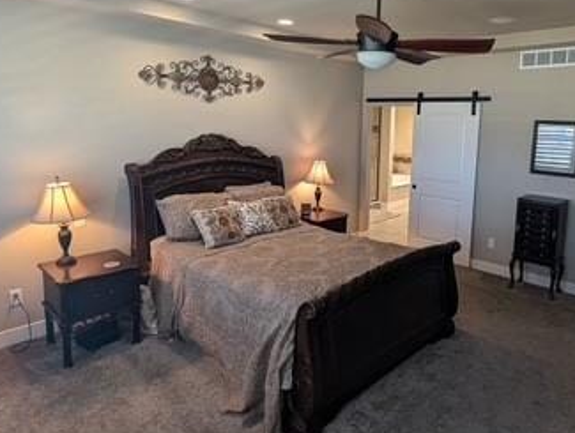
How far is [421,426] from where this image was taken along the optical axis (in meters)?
2.64

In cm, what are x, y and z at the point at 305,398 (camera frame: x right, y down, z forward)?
(12, 95, 253)

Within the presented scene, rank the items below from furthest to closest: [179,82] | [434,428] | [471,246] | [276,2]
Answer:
1. [471,246]
2. [179,82]
3. [276,2]
4. [434,428]

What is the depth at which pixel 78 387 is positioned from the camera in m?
3.16

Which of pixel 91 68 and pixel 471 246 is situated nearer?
pixel 91 68

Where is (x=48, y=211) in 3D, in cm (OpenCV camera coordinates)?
(-163, -7, 342)

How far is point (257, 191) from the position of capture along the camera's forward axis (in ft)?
14.9

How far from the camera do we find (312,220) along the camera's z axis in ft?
16.6

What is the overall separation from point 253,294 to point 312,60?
329 centimetres

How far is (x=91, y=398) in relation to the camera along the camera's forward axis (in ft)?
9.98

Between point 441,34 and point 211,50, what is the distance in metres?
2.25

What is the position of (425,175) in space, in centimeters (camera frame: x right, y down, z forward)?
(176, -53, 549)

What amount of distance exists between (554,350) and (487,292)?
46.3 inches

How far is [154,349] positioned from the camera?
3605 millimetres

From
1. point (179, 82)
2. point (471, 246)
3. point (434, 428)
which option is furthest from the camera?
point (471, 246)

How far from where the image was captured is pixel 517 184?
15.4ft

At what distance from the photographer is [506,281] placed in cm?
476

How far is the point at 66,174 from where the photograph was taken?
3.75 metres

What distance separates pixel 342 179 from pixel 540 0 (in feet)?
11.0

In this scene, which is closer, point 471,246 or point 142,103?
point 142,103

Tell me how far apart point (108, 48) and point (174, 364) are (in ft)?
8.19

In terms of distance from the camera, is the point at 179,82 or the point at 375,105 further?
the point at 375,105

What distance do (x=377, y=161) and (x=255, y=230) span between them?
5.04 metres
